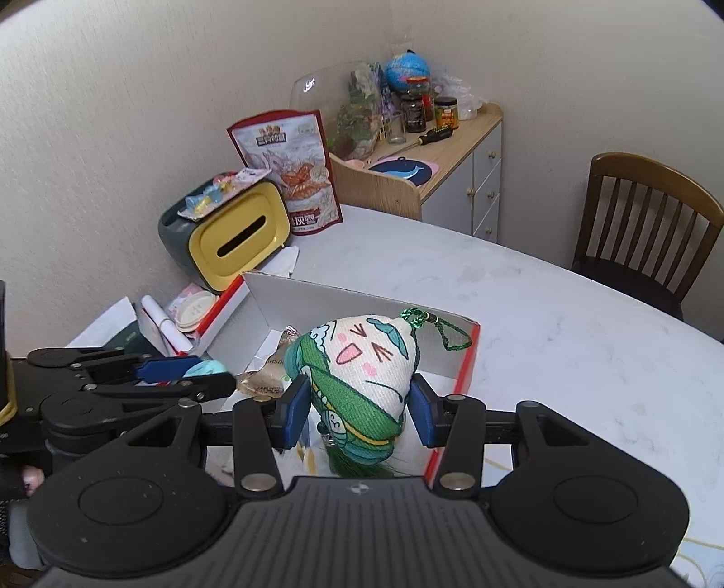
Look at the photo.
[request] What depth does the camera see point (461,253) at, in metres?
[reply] About 0.498 metres.
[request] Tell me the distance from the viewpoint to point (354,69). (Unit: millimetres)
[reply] About 673 millimetres.
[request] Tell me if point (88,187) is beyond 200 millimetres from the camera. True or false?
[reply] True.
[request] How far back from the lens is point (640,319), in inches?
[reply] About 13.7 inches.
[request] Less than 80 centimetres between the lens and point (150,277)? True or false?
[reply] True.
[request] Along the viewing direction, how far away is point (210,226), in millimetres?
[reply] About 445 millimetres.
